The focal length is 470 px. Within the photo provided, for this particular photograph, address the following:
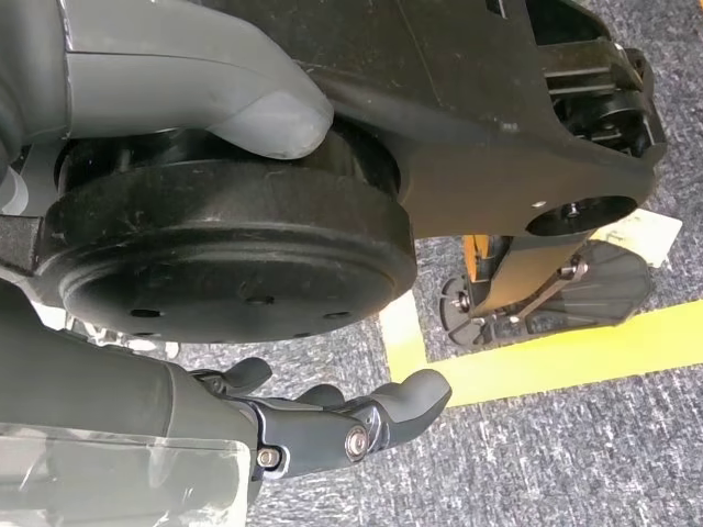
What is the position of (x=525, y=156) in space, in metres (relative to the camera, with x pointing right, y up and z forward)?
(0.051, 0.032, 0.144)

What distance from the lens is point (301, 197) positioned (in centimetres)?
9.5

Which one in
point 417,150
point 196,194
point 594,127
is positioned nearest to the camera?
point 196,194

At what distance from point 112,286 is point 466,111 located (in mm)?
96

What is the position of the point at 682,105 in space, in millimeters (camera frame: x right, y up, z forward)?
(362, 173, 545)

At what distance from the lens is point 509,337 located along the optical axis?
1.987 ft

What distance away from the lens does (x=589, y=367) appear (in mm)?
554

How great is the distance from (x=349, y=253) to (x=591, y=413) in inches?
21.48

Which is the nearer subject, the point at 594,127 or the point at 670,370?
the point at 594,127

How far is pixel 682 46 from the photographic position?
0.56 m

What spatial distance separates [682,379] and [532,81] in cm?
48.5

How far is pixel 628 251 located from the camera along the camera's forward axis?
53.7cm

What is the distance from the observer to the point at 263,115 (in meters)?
0.09

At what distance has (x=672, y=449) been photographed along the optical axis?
49.6 centimetres

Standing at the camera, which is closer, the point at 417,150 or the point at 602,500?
the point at 417,150

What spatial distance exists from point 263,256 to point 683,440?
0.56 meters

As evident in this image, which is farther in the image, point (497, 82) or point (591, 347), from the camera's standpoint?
point (591, 347)

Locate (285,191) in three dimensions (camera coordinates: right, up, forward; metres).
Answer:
(-0.013, 0.014, 0.093)

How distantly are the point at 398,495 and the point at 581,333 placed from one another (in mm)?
340

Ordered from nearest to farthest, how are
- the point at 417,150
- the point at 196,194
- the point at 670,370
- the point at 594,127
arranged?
the point at 196,194, the point at 417,150, the point at 594,127, the point at 670,370

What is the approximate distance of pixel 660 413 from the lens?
1.662 ft

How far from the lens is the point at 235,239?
9.0 centimetres

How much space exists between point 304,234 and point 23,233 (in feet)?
0.21
